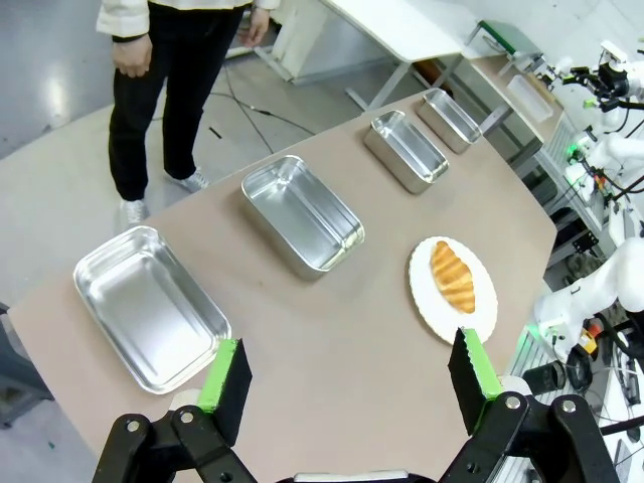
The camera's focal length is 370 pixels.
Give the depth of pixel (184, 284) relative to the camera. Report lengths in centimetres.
The camera is 44.1 centimetres from pixel (184, 284).

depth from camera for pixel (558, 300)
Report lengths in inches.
I'd estimate 36.9 inches.

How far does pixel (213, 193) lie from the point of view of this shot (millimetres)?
Its depth is about 545 millimetres.

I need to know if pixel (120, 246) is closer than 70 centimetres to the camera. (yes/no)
yes

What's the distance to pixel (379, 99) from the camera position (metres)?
Around 1.542 metres.

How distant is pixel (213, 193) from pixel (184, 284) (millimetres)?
Estimated: 167 millimetres.

